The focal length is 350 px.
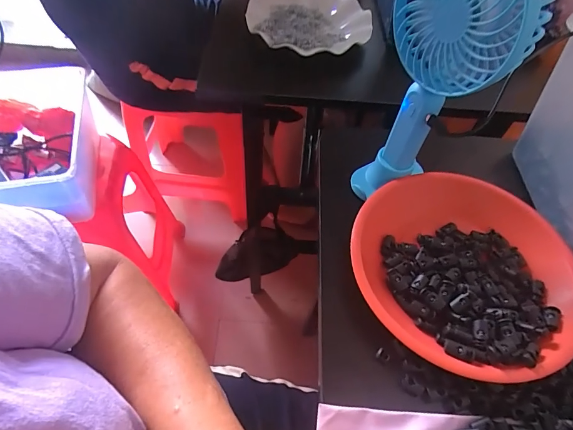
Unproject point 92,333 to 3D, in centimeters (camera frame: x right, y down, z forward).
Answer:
(-14.9, 9.2, 26.6)

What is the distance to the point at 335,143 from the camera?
1.989ft

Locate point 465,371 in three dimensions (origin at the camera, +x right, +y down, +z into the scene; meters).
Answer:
(0.130, 0.114, 0.254)

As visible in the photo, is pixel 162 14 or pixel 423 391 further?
pixel 162 14

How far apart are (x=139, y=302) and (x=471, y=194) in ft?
1.079

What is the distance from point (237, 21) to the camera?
1.803ft

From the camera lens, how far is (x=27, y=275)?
8.83 inches

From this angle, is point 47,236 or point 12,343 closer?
point 12,343

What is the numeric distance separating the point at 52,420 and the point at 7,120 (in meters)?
0.712

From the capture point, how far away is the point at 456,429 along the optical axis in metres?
0.248

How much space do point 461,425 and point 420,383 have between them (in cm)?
3.7

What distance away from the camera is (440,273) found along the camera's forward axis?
0.312 m

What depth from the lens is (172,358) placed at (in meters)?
0.259

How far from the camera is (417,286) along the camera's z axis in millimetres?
301

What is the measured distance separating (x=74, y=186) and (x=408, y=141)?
523 millimetres

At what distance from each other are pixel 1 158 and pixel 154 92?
1.110 ft

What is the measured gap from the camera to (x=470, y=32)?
247mm

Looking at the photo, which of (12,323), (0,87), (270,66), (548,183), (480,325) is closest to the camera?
(12,323)

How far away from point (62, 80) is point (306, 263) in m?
0.759

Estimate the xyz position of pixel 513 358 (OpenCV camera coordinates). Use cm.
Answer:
(16.8, 10.7, 26.0)

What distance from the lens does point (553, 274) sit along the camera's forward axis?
12.30 inches

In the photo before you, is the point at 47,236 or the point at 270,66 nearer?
the point at 47,236

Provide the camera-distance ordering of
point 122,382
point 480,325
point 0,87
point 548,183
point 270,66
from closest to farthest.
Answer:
point 122,382 < point 480,325 < point 548,183 < point 270,66 < point 0,87
